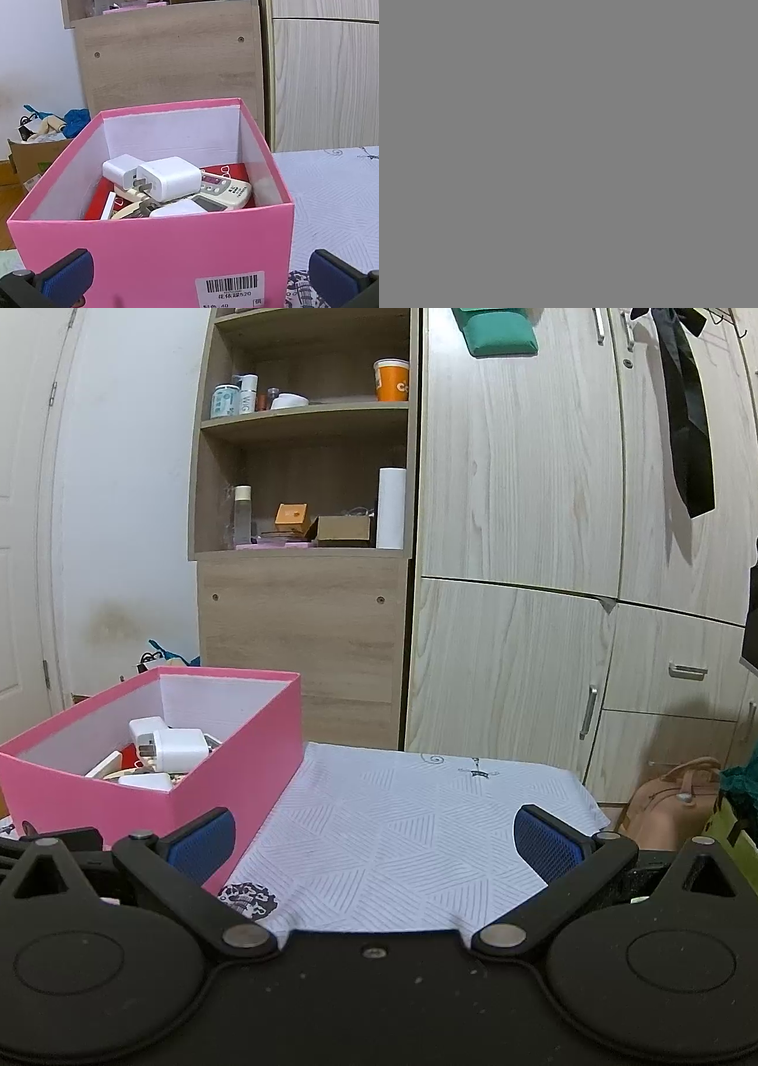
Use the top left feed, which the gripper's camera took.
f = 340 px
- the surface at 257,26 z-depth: 76.8 centimeters.
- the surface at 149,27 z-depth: 78.4 centimeters.
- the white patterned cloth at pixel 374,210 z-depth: 37.3 centimeters.
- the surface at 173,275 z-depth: 22.9 centimeters.
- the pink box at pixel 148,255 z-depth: 22.2 centimeters.
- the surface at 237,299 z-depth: 23.9 centimeters.
